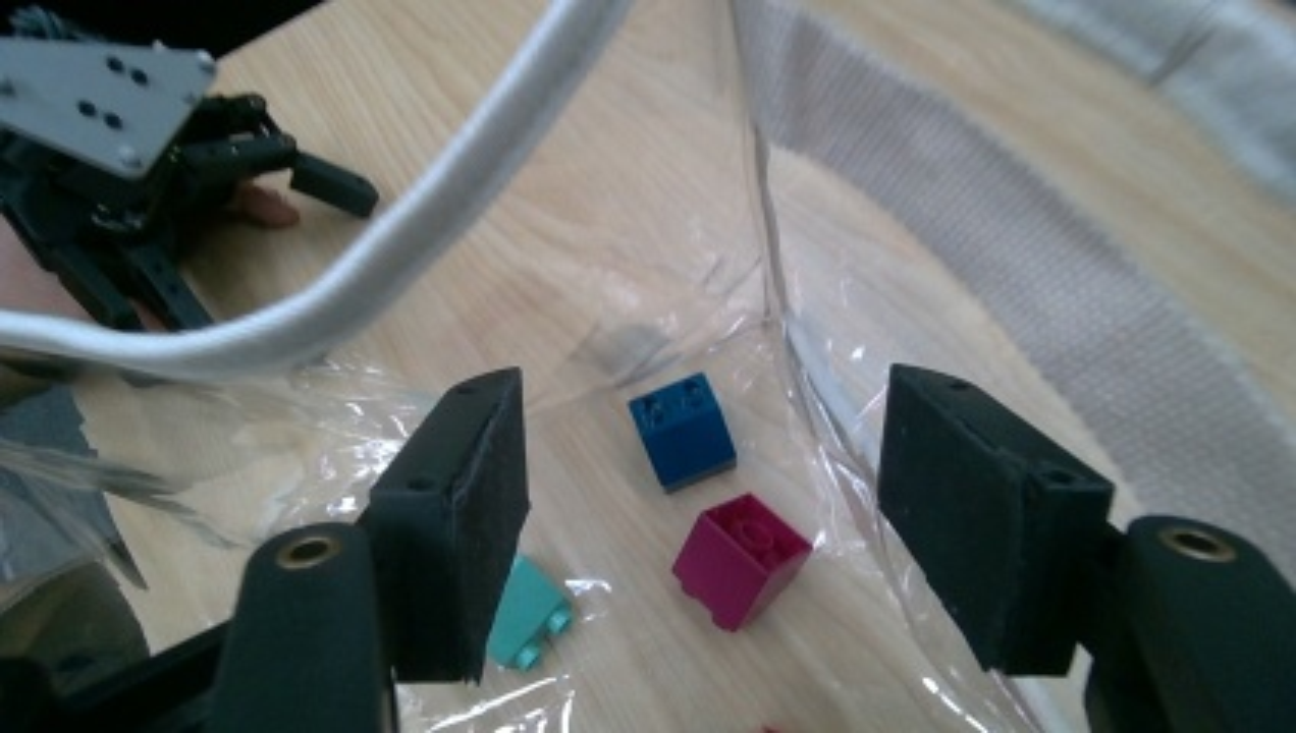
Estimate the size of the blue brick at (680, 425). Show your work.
Actual size ≈ 3.9 cm
Edges: (665, 385), (702, 479)
Size in the image = √((702 - 665)² + (479 - 385)²) = 101 px
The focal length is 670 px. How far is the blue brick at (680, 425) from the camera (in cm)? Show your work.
Distance = focal length · actual size / size in the image = 670 · 3.9 / 101 = 25.9 cm
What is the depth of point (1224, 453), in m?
0.104
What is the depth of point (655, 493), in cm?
26.5
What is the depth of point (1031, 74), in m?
0.334
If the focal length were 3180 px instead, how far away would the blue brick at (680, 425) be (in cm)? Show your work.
Distance = focal length · actual size / size in the image = 3180 · 3.9 / 101 = 122.8 cm
